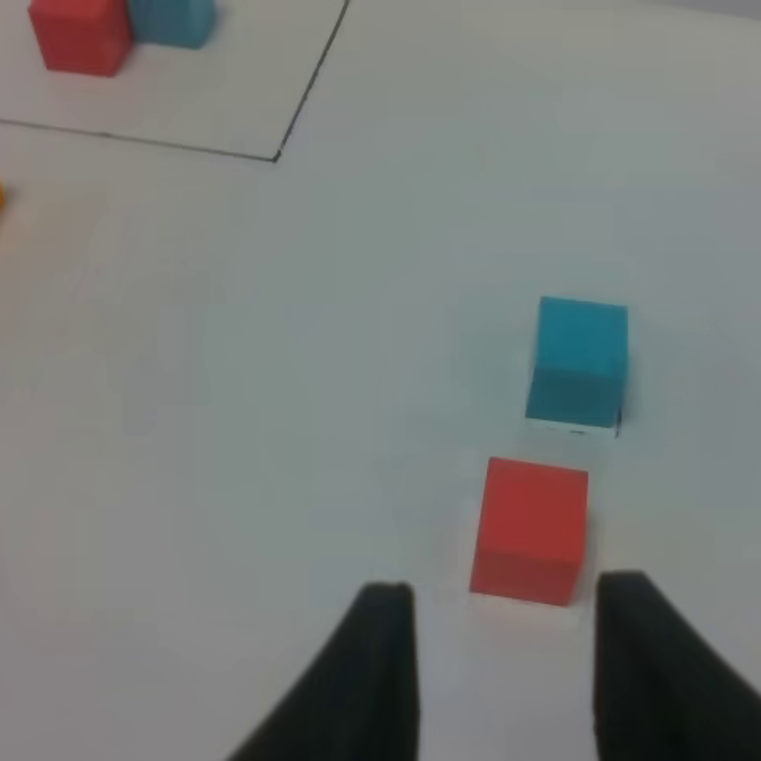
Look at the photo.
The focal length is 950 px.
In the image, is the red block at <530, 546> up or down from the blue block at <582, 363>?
down
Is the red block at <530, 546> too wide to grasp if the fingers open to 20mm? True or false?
true
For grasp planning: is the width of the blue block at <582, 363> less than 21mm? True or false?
false
